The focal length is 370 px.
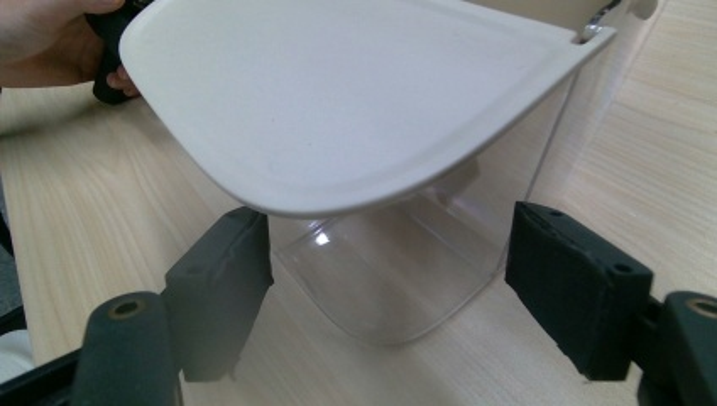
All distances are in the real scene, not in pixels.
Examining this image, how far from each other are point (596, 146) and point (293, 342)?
22.0cm

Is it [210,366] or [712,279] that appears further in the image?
[712,279]

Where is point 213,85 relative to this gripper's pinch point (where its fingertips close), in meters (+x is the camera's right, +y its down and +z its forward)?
(-0.055, -0.044, 0.005)

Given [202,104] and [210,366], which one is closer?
[210,366]

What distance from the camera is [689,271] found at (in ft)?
0.577

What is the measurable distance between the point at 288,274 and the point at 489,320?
0.341 ft

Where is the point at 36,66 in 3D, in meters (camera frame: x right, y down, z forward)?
(-0.243, -0.103, 0.277)

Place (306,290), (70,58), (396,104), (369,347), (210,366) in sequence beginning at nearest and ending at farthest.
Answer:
(210,366)
(396,104)
(369,347)
(306,290)
(70,58)

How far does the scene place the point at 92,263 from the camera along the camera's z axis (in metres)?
0.219

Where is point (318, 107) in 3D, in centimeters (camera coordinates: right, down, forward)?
(-1.1, -2.6, 10.1)

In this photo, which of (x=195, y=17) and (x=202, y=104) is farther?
(x=195, y=17)

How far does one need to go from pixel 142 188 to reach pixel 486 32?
0.806 ft

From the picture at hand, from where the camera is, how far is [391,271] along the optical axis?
0.193 meters

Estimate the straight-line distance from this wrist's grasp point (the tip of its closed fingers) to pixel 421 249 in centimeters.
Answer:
9.3

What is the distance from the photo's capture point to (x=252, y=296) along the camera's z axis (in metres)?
0.085

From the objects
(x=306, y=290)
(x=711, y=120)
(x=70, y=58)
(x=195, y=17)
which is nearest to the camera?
(x=195, y=17)

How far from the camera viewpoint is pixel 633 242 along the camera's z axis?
0.189m

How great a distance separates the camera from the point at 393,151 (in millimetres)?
84

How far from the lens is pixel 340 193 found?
0.264 ft

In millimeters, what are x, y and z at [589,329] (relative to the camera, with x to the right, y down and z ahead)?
(46, 25, 73)

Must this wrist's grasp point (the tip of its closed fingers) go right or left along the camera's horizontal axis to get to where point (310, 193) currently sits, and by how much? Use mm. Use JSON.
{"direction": "left", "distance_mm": 19}

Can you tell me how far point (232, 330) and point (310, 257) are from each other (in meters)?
0.127

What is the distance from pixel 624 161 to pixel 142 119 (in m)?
0.367

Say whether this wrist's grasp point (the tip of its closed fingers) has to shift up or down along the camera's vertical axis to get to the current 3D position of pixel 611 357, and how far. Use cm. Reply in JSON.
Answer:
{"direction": "down", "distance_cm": 2.4}

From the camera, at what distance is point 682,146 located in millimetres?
228

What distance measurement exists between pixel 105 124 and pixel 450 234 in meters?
0.307

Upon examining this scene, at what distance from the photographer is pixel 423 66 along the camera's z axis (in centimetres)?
10.0
